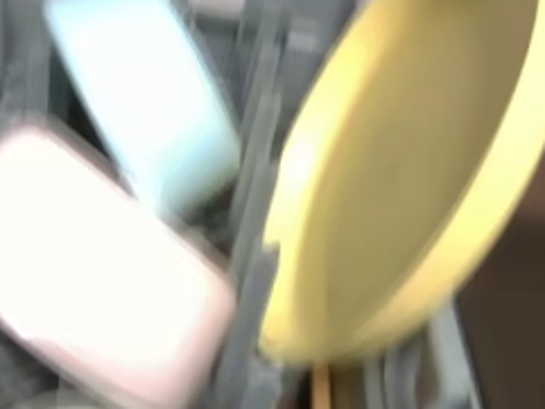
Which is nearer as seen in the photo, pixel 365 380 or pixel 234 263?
pixel 365 380

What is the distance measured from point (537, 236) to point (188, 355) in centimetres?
30.5

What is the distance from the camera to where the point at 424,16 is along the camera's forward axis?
1.100 feet

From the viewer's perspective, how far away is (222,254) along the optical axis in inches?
14.57

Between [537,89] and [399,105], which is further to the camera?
[399,105]

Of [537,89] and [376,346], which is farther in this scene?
[376,346]

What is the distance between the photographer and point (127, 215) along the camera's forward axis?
208 millimetres

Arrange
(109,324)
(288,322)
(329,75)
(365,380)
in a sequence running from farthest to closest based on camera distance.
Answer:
(329,75) > (288,322) > (365,380) > (109,324)

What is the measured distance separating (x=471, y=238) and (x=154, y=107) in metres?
0.131

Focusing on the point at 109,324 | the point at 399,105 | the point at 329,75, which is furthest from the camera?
the point at 329,75

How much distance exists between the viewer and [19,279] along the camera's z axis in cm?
19.2

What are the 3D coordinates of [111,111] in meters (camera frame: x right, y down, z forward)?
(-0.061, -0.035, 0.273)

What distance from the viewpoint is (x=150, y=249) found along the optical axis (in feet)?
0.682

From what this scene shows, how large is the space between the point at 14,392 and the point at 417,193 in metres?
0.168

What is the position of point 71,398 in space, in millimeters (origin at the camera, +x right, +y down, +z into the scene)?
(-60, 58, 211)

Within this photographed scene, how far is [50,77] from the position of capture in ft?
1.098

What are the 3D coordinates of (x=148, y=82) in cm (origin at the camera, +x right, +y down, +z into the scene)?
(-4.9, -4.7, 28.2)

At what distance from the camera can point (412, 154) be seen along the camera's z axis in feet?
0.996

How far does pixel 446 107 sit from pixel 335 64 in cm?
8.7

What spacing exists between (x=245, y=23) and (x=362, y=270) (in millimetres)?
244

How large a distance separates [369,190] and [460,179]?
0.065m

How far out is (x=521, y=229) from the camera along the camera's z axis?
46.2 cm

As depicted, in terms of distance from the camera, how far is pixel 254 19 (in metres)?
0.477
